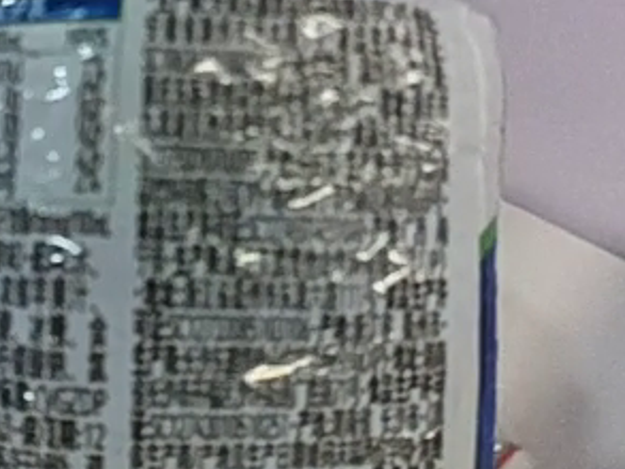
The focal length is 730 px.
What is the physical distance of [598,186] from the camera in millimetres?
648

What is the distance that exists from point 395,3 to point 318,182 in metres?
0.017

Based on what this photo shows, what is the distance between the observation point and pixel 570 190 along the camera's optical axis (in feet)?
2.205

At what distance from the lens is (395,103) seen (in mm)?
57

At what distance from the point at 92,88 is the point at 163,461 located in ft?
0.091

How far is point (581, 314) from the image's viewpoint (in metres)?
0.603

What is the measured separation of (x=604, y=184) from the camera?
641 mm

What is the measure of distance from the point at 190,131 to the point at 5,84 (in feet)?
0.048

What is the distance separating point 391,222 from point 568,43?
0.603 meters

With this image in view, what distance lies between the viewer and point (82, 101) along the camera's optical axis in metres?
0.050

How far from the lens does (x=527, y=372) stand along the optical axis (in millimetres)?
559

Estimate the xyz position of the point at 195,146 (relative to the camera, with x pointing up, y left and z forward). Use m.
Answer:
(0.006, 0.008, 0.051)

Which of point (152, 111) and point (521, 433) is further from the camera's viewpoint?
point (521, 433)

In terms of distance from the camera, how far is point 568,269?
2.105 feet

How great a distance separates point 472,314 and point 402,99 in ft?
0.061

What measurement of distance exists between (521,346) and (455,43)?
55.2 cm

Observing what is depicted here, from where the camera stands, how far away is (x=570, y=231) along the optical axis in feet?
2.269

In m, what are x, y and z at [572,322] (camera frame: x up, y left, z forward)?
(-0.079, -0.222, 0.596)

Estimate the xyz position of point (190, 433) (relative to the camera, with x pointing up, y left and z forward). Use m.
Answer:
(-0.015, 0.008, 0.051)

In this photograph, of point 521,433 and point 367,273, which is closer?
point 367,273
